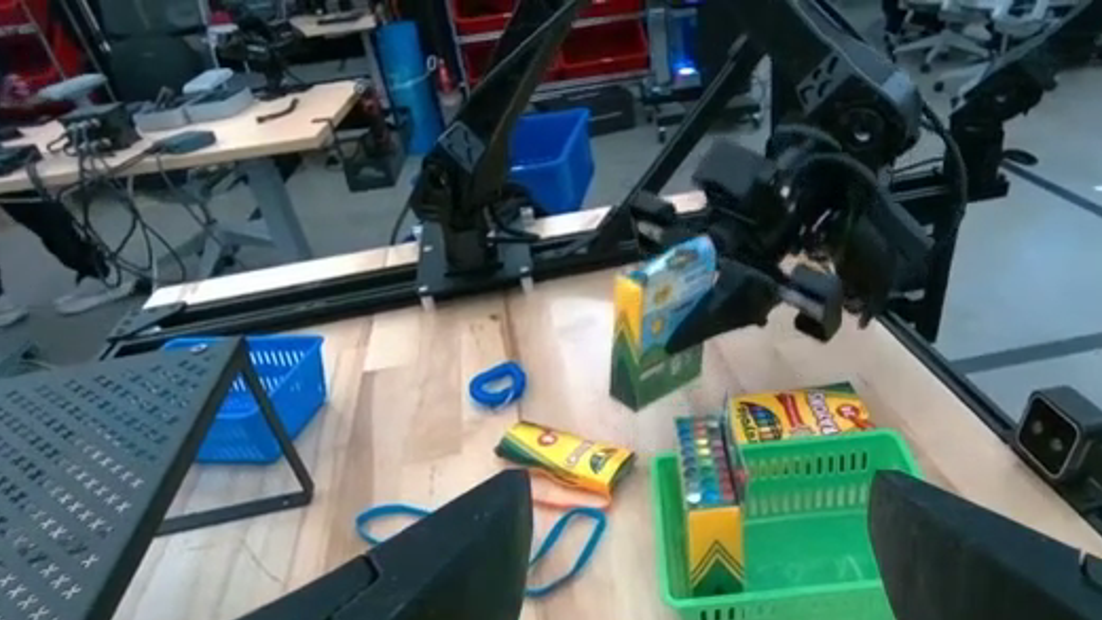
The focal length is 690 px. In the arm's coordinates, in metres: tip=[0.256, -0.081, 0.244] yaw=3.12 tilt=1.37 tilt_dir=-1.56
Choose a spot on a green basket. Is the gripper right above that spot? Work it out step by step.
Green basket: pixel (815, 595)
Going straight down, the gripper lands: below the picture
Gap right in the picture: about 0.050 m
Gap up in the picture: about 0.153 m
Picture right, in the arm's axes = (cos(yaw), sin(yaw)) = (cos(3.12), sin(3.12)) = (-1.000, 0.022)
Picture up, in the arm's axes = (-sin(yaw), cos(yaw)) = (-0.022, -1.000)
Move = gap right * picture right + gap up * picture up = 0.050 * (-1.000, 0.022) + 0.153 * (-0.022, -1.000) = (-0.053, -0.152) m
Target = tip + move = (0.256, -0.081) + (-0.053, -0.152) = (0.203, -0.233) m
Distance to move = sqrt((-0.053)^2 + (-0.152)^2) = 0.161 m
Lined up (within 0.02 m)? 0.161 >= 0.02, so no
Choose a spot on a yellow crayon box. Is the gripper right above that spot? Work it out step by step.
Yellow crayon box: pixel (584, 464)
Going straight down, the gripper lands: below the picture
Gap right in the picture: about -0.080 m
Gap up in the picture: about 0.298 m
Picture right, in the arm's axes = (cos(yaw), sin(yaw)) = (cos(3.12), sin(3.12)) = (-1.000, 0.022)
Picture up, in the arm's axes = (-sin(yaw), cos(yaw)) = (-0.022, -1.000)
Move = gap right * picture right + gap up * picture up = -0.080 * (-1.000, 0.022) + 0.298 * (-0.022, -1.000) = (0.073, -0.300) m
Target = tip + move = (0.256, -0.081) + (0.073, -0.300) = (0.329, -0.381) m
Distance to move = sqrt(0.073^2 + (-0.300)^2) = 0.309 m
Lined up (within 0.02 m)? 0.309 >= 0.02, so no
